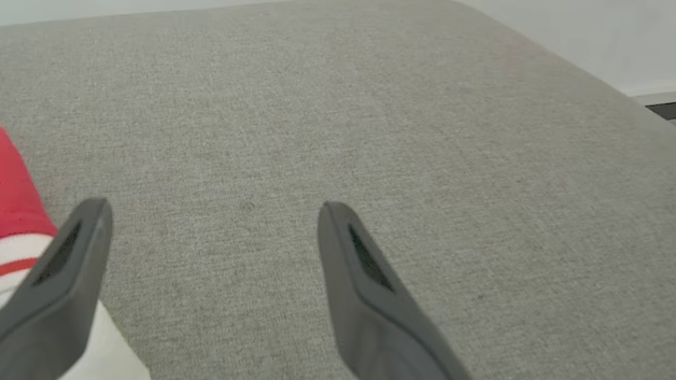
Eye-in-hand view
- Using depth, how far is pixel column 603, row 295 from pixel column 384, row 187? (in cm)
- 9.4 centimetres
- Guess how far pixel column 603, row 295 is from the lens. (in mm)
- 237 millimetres
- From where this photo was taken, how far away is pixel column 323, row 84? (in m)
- 0.330 metres
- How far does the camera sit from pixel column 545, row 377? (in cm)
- 20.5 centimetres
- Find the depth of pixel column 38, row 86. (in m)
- 0.287 metres
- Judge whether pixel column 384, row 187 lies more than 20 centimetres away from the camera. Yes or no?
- yes
